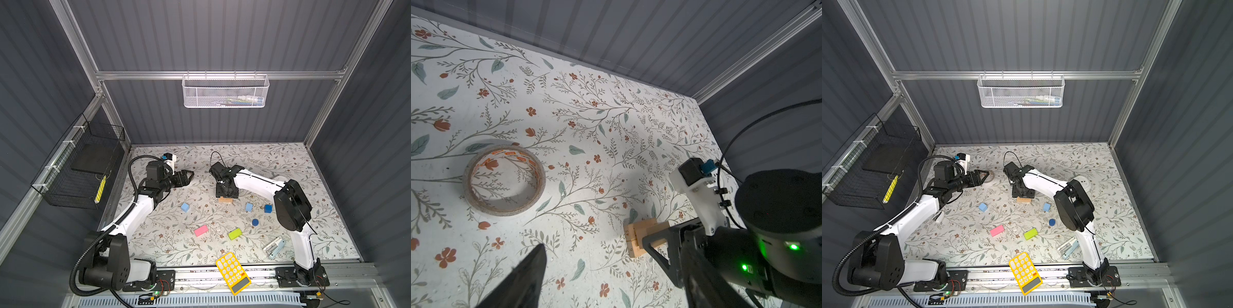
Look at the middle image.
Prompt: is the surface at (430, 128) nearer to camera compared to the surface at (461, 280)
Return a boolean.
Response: false

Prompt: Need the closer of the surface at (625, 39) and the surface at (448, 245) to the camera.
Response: the surface at (448, 245)

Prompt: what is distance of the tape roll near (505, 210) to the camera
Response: 20 cm

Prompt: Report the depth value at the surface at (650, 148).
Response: 45 cm

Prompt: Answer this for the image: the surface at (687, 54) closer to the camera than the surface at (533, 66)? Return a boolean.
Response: false

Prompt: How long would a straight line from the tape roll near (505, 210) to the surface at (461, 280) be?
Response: 7 cm

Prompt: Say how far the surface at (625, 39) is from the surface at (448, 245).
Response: 51 cm

